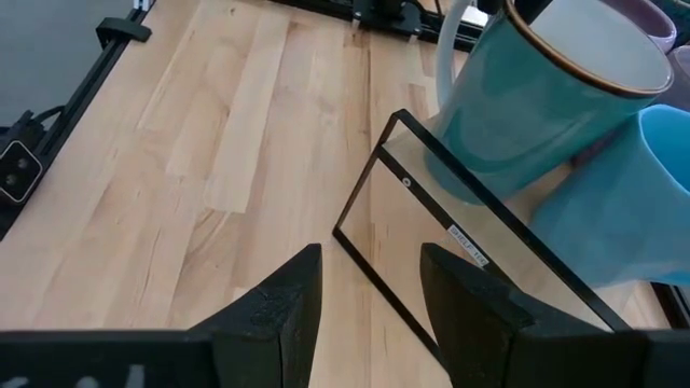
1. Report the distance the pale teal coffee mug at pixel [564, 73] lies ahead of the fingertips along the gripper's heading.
0.080 metres
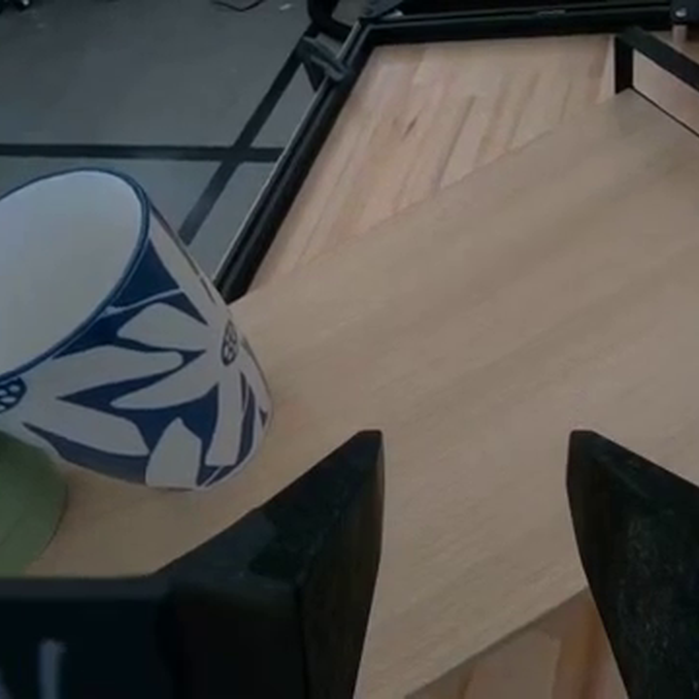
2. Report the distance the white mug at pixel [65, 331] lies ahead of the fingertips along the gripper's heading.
0.061 metres
